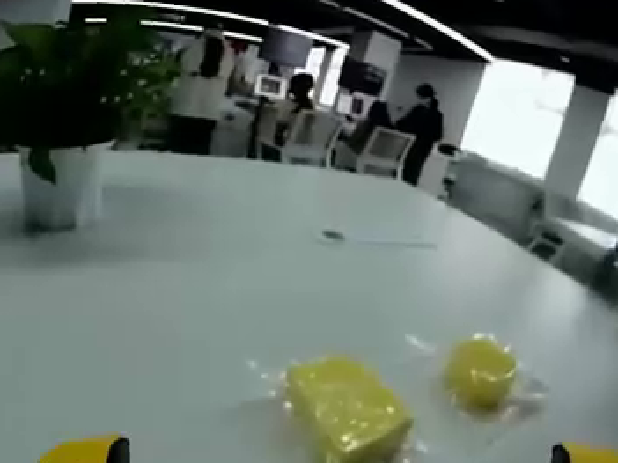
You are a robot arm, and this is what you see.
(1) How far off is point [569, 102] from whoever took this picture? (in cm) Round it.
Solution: Roughly 377cm
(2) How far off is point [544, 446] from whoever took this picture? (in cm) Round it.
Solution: Roughly 28cm
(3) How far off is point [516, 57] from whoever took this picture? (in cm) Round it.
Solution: Roughly 431cm
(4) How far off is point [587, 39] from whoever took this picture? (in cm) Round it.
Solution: Roughly 282cm
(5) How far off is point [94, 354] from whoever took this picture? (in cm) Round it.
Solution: Roughly 28cm
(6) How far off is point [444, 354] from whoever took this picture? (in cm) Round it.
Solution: Roughly 41cm
